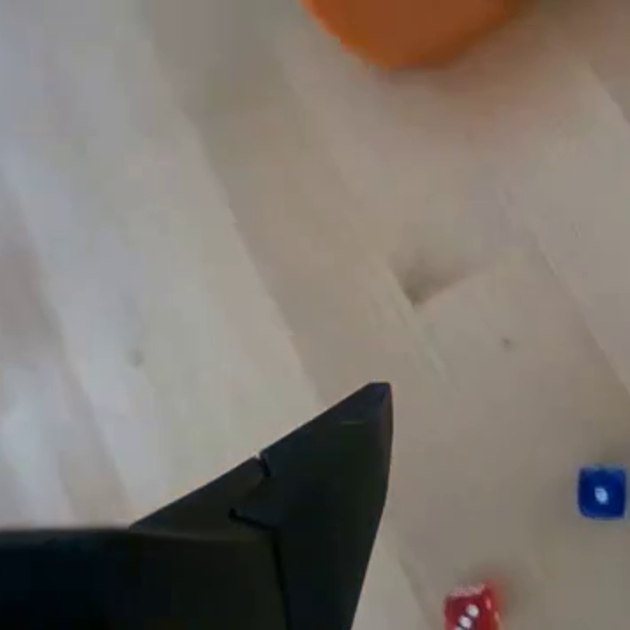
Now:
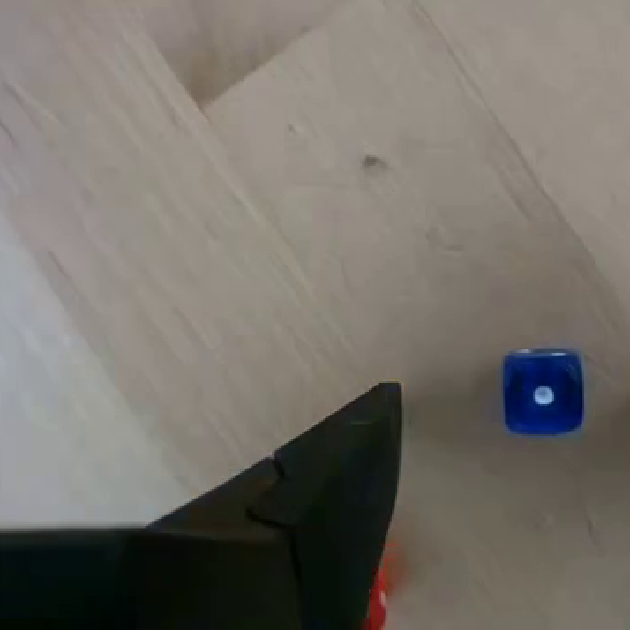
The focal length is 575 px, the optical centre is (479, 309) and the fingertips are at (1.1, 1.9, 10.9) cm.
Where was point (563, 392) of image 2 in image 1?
[614, 492]
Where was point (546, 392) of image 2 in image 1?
[601, 491]
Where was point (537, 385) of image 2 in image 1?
[596, 486]
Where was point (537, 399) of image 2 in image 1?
[596, 496]
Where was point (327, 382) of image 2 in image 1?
[459, 481]
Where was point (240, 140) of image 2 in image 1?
[434, 327]
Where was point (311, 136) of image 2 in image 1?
[473, 326]
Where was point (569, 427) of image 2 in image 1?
[617, 513]
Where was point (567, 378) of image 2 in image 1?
[616, 483]
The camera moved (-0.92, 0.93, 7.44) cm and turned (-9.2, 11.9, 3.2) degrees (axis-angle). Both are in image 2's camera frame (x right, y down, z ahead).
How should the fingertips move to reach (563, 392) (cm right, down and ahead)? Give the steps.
Same point in image 1: (614, 492)
Lens distortion: small
Without the rotation = (614, 492) rotated by (9.2, -11.9, -3.2) degrees = (496, 387)
Disparity in x = 496 - 563 = -67 px
Pixels from centre = 496 - 479 = 17 px
Depth = (focal length * move right - pixels from centre * move ahead) / disparity = (575 * (-0.92) - 17 * 7.44) / (-67) = (-529 - 126.48) / (-67) = -655.48 / (-67) = 9.8 cm
Right of the camera = (x - centre x) * depth / focal length = (563 - 479) * 9.8 / 575 = 1.4 cm
Down from the camera = (y - centre y) * depth / focal length = (392 - 309) * 9.8 / 575 = 1.4 cm
Offset = (right, down, depth) - fingertips = (1.4, 1.4, 9.8) - (1.1, 1.9, 10.9) = (0.3, -0.5, -1.1) cm
Between the fingers? yes
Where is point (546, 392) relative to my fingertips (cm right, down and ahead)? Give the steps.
Same point in image 1: (601, 491)
Lens distortion: small
Without the rotation = (601, 491) rotated by (9.2, -11.9, -3.2) degrees = (484, 387)
Disparity in x = 484 - 546 = -62 px
Pixels from centre = 484 - 479 = 5 px
Depth = (focal length * move right - pixels from centre * move ahead) / disparity = (575 * (-0.92) - 5 * 7.44) / (-62) = (-529 - 37.2) / (-62) = -566.2 / (-62) = 9.1 cm
Right of the camera = (x - centre x) * depth / focal length = (546 - 479) * 9.1 / 575 = 1.1 cm
Down from the camera = (y - centre y) * depth / focal length = (392 - 309) * 9.1 / 575 = 1.3 cm
Offset = (right, down, depth) - fingertips = (1.1, 1.3, 9.1) - (1.1, 1.9, 10.9) = (0.0, -0.6, -1.8) cm
Between the fingers? maybe
